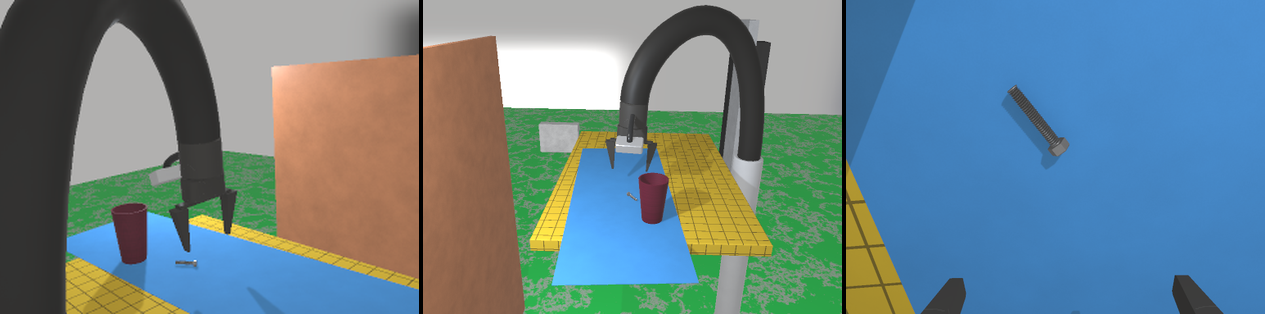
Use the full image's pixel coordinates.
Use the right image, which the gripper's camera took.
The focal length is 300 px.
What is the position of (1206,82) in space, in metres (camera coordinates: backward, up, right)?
(-0.144, 0.037, 0.074)

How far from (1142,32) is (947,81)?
3.71 inches

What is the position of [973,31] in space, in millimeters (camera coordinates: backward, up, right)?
(-133, 56, -37)

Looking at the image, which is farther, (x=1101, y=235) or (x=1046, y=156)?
(x=1101, y=235)

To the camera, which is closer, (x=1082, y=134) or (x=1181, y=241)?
(x=1082, y=134)

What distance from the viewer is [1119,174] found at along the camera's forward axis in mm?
163

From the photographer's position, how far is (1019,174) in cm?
16.1

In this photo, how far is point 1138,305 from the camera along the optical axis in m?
0.20

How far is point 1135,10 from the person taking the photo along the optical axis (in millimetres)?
132

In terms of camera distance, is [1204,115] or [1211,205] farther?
[1211,205]

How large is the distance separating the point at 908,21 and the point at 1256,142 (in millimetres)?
182

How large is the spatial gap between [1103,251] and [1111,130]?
0.253 ft

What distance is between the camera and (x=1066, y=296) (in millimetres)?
196

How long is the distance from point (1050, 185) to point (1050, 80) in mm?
57

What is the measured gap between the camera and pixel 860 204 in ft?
0.55

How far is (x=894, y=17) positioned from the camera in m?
0.13

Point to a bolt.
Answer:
[1039,122]

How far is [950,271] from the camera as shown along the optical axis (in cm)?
18.6
